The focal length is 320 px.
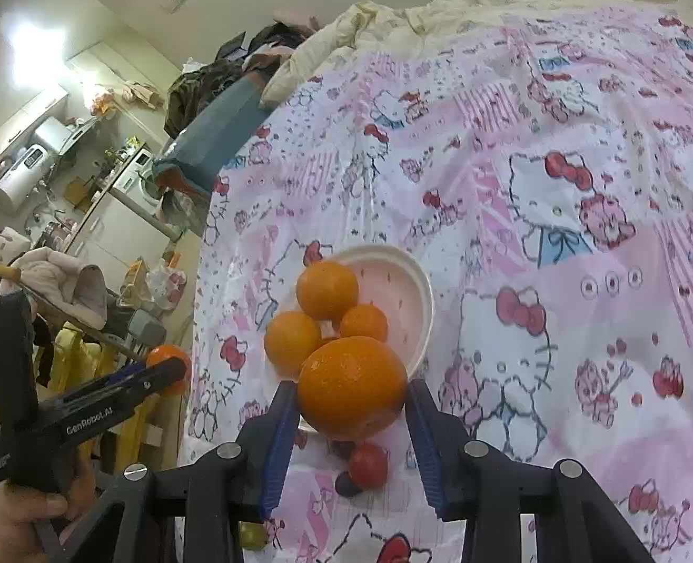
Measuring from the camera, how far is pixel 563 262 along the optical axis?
219 mm

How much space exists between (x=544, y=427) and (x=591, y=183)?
22.1 cm

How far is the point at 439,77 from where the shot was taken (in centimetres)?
47.9

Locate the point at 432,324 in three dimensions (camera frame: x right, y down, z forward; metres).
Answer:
(0.066, 0.033, 0.245)

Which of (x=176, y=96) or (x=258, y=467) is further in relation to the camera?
(x=176, y=96)

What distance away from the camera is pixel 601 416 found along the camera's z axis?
149mm

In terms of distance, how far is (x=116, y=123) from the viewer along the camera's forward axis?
85.98 inches

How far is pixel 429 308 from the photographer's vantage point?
0.258m

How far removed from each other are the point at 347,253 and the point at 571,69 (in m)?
0.420

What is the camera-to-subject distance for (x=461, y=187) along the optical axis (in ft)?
1.095

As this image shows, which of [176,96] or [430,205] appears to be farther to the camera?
[176,96]

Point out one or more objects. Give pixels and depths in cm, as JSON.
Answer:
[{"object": "dark grape", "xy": [345, 484], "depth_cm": 22.2}, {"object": "red tomato", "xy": [368, 464], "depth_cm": 21.3}]

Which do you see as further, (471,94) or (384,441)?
(471,94)

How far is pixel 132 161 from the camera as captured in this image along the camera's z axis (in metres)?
2.283

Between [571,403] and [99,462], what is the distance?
7.135 ft

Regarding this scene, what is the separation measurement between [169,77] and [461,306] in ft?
12.097

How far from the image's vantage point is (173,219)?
85.2 cm

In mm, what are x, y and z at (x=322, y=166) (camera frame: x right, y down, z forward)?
(-41, -191, 514)
